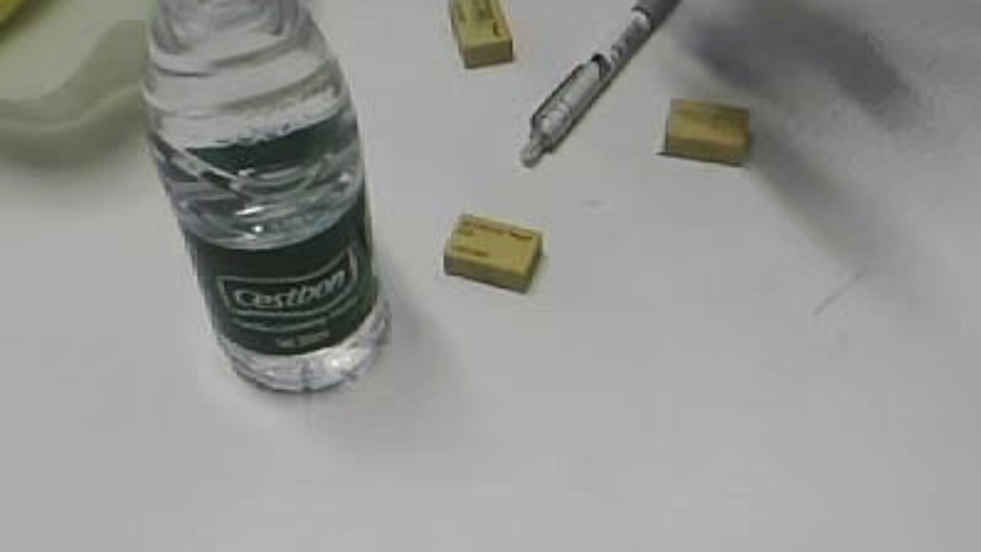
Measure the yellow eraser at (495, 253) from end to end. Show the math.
True span ≈ 3.3 cm
Edge pixels: (448, 241), (534, 263)
Span in the image = √((534 - 448)² + (263 - 241)²) = 89 px
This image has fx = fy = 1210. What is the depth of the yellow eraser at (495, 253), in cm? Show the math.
Distance = focal length · true span / span in the image = 1210 · 3.3 / 89 = 44.9 cm
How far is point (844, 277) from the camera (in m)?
0.441
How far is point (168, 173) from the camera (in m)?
0.340
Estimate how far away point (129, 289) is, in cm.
44.1
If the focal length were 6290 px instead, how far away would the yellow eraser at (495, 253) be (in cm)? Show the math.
Distance = focal length · true span / span in the image = 6290 · 3.3 / 89 = 233.2 cm
